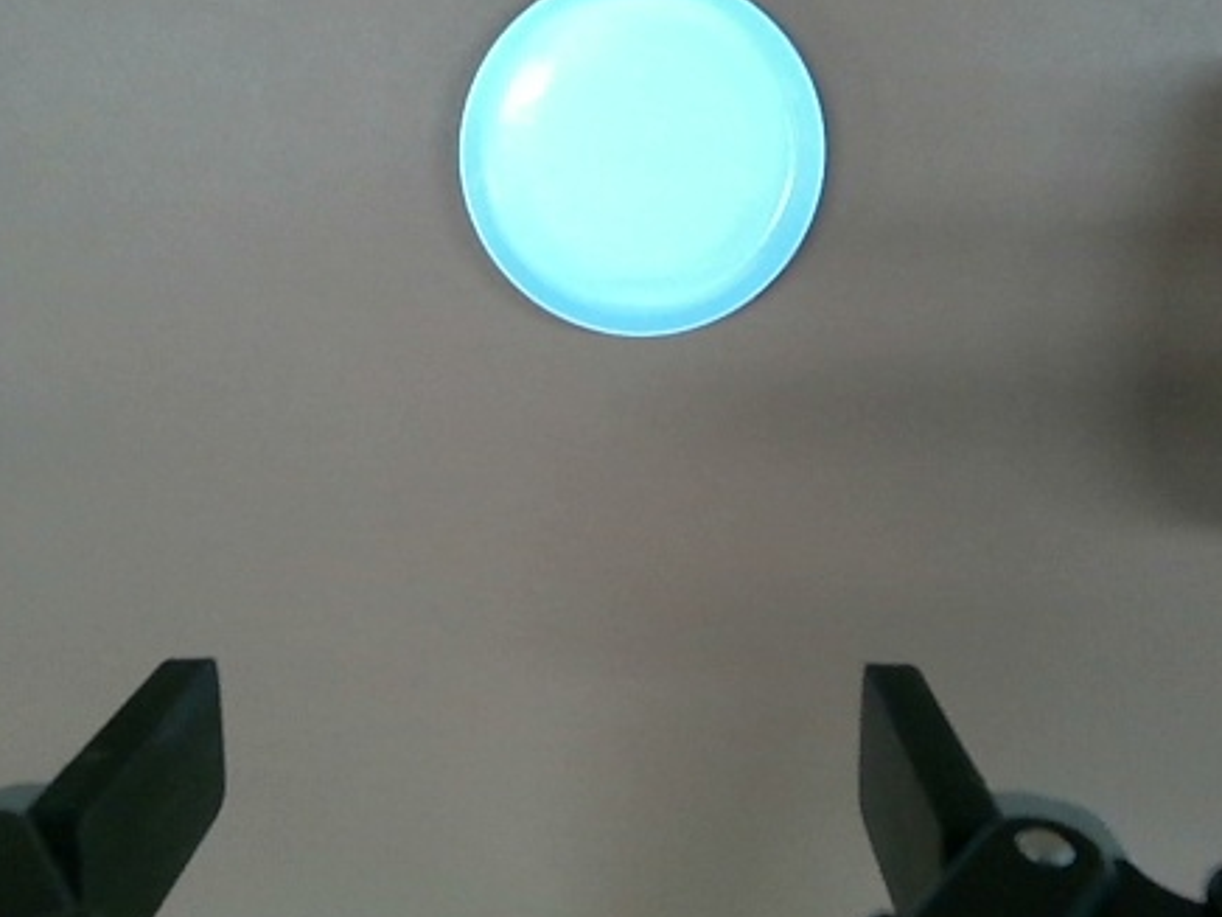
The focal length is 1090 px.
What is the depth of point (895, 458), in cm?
59.2
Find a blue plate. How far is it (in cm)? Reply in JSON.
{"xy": [640, 119], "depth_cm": 56.2}
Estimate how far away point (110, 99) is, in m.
0.57
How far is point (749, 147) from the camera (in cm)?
56.1
